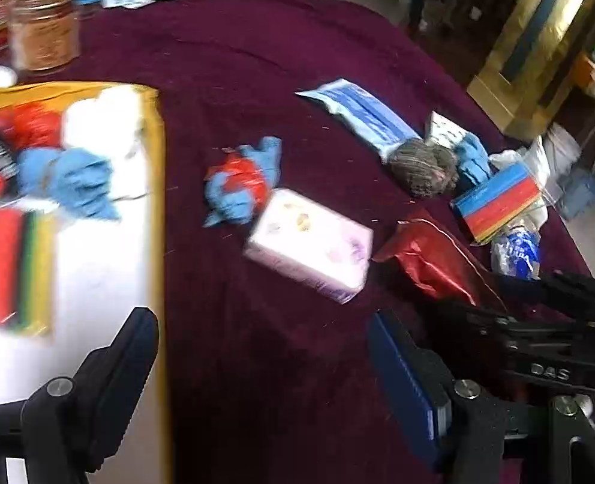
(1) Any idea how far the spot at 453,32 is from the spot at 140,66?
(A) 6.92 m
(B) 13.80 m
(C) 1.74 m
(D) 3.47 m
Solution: D
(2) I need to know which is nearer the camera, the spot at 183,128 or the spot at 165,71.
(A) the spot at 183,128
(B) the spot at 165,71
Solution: A
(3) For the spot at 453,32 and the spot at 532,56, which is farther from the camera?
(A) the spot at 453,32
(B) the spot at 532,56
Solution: A
